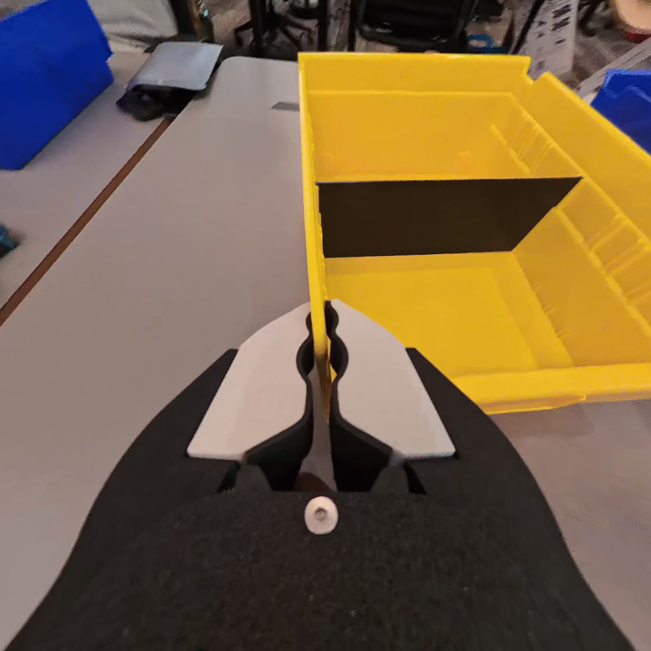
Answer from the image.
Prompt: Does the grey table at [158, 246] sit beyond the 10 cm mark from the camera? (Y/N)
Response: Y

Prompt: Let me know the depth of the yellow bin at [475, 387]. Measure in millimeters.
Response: 145 mm

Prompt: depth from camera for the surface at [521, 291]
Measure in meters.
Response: 0.239 m

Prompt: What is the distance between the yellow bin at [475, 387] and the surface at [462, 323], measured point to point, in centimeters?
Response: 9.3 cm

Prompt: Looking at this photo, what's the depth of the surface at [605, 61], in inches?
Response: 95.0 in

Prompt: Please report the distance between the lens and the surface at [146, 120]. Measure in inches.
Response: 15.4 in

